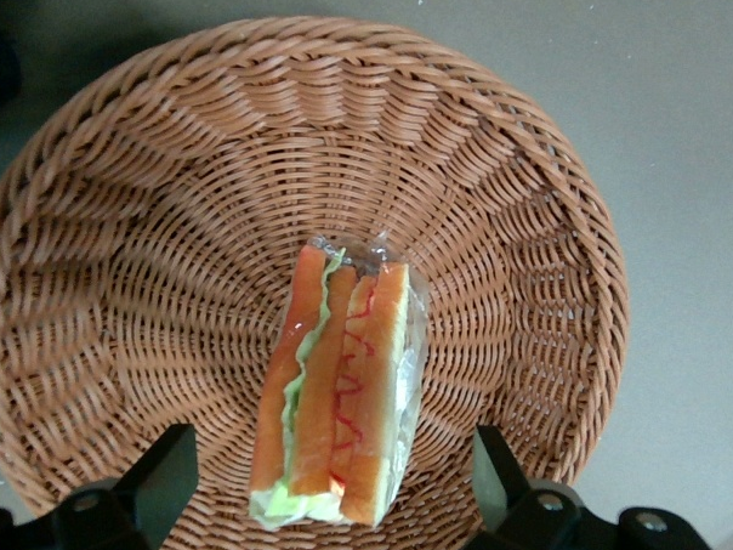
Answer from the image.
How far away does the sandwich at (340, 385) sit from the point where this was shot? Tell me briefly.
The sandwich at (340, 385) is at a depth of 16.6 cm.
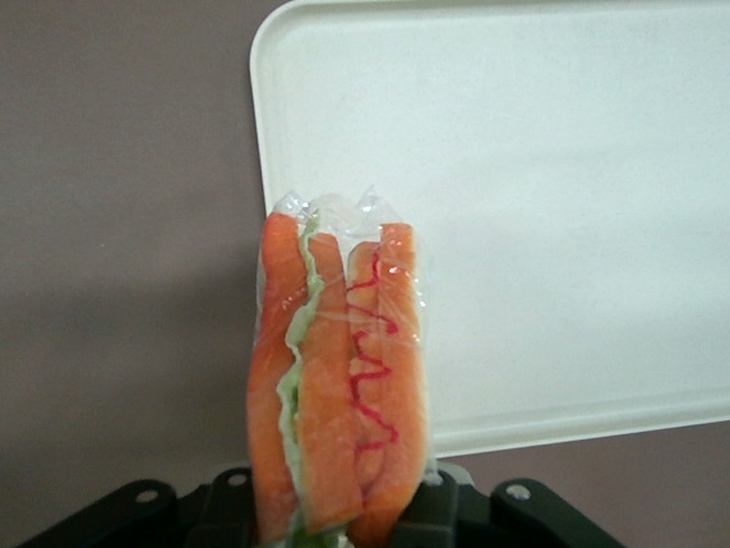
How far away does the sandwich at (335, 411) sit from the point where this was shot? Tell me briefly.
The sandwich at (335, 411) is at a depth of 10.7 cm.
